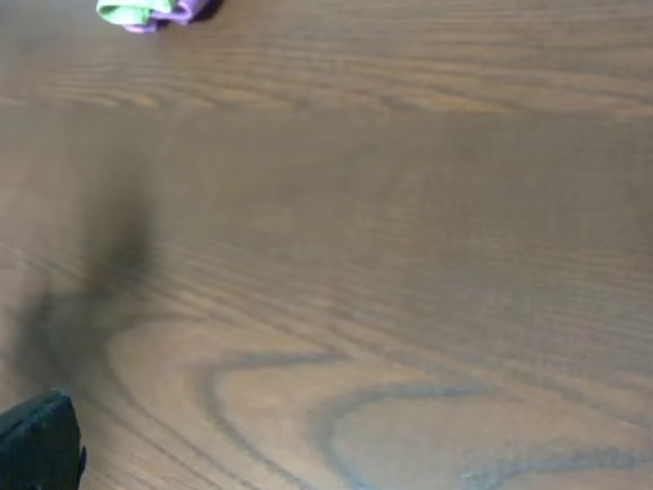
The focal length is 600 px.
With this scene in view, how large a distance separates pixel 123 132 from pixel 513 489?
467 millimetres

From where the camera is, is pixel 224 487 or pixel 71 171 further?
pixel 71 171

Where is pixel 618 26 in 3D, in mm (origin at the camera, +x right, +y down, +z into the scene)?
(189, -141, 370)

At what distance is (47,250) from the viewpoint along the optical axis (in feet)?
1.81

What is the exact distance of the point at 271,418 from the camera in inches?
14.46

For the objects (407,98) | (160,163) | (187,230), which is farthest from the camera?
(160,163)

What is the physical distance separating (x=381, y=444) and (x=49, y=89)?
581mm

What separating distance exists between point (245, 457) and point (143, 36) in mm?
475

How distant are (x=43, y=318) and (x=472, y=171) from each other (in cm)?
36.9

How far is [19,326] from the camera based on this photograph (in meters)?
0.52

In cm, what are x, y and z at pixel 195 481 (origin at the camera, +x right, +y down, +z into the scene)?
(-7.8, 14.3, 37.4)

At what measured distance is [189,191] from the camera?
1.627ft

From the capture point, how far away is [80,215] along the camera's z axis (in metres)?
0.55

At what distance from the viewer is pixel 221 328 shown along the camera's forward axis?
0.42 metres

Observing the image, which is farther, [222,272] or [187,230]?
[187,230]

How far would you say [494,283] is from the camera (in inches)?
13.22

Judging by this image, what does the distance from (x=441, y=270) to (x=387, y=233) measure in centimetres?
4.7

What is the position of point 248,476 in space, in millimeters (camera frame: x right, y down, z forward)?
(-44, 134, 358)

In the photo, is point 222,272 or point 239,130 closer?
point 222,272

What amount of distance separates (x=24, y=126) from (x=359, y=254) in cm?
47.9

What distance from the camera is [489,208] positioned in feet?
1.18

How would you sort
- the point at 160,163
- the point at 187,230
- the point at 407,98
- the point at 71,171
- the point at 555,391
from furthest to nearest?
the point at 71,171 → the point at 160,163 → the point at 187,230 → the point at 407,98 → the point at 555,391

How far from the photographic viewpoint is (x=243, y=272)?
42.9 centimetres
